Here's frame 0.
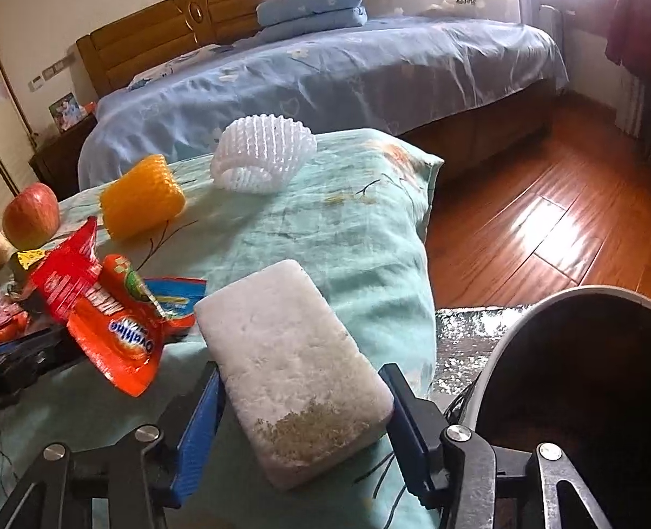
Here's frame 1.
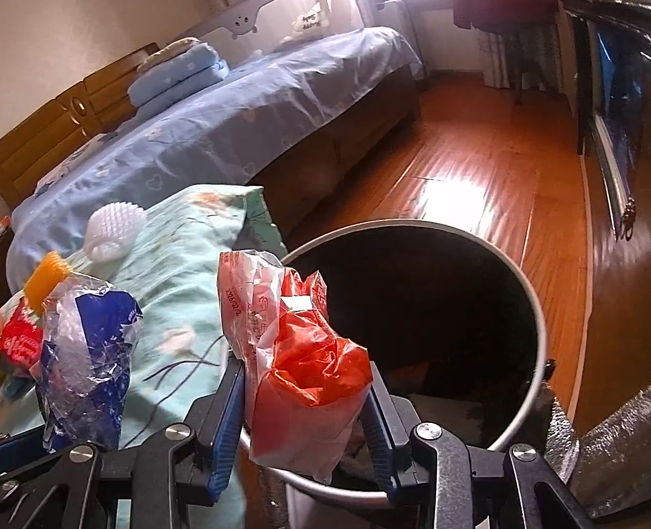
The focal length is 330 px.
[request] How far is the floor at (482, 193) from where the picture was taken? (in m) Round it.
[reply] Roughly 1.01 meters from the viewpoint.
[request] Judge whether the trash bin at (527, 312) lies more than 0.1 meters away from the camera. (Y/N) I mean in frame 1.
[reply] Y
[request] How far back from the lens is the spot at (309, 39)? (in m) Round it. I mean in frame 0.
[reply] 1.16 meters or so.
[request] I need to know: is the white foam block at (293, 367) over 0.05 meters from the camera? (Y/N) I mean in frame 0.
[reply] Y
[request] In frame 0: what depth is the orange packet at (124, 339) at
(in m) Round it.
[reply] It's roughly 0.14 meters from the lens.
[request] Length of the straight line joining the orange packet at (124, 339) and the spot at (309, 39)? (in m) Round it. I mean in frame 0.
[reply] Best guess: 1.41 meters.
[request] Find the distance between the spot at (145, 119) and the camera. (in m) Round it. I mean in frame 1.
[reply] The depth is 1.55 meters.
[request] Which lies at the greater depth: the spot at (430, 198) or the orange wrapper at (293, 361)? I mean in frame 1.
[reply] My answer is the spot at (430, 198).
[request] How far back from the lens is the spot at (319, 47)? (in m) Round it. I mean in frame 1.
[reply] I'd say 1.07 meters.
